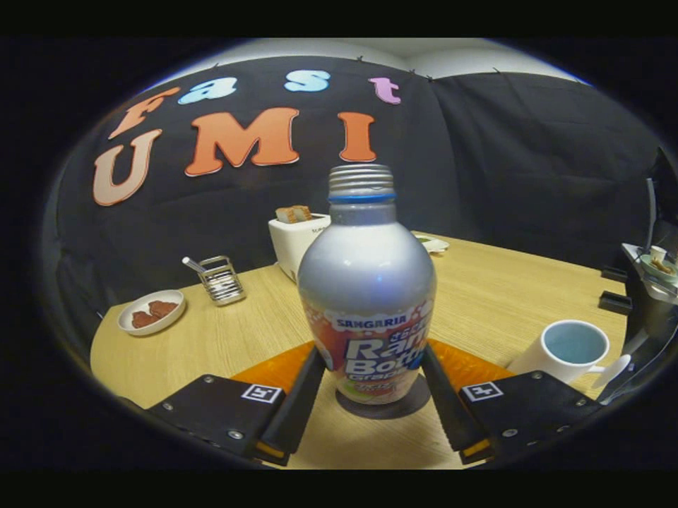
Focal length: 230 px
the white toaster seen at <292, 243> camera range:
42 cm.
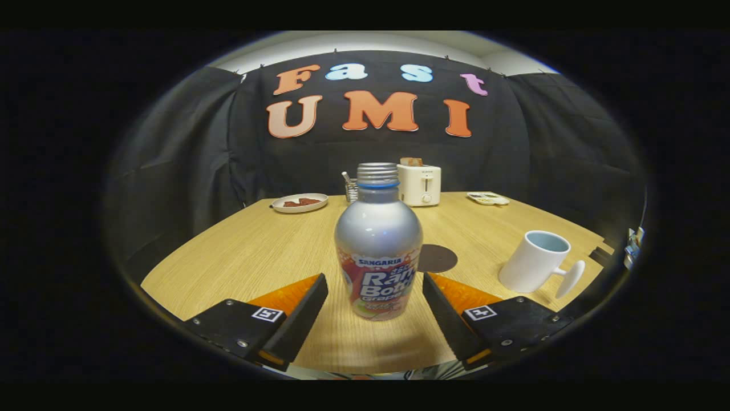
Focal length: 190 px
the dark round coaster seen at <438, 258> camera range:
24 cm.
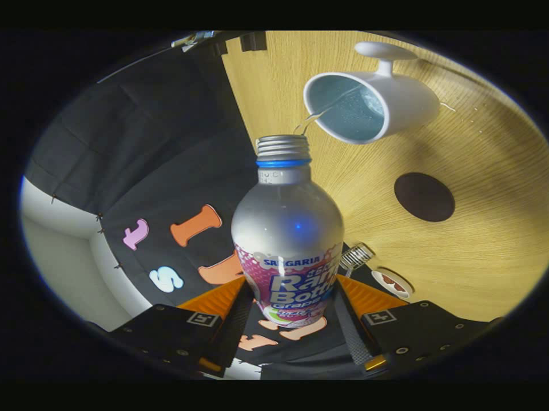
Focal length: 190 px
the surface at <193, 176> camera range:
66 cm.
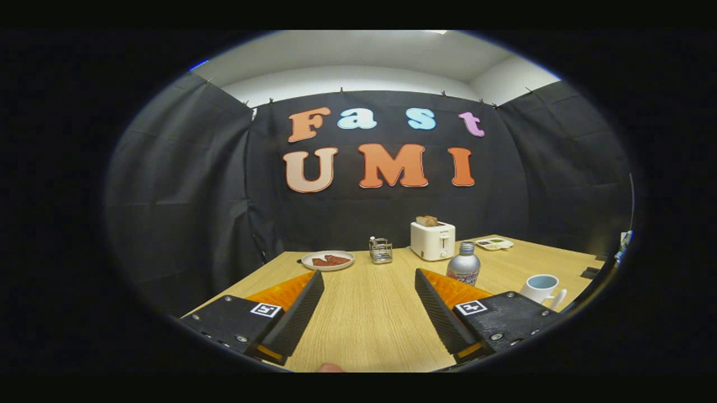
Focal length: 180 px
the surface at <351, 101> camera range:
82 cm.
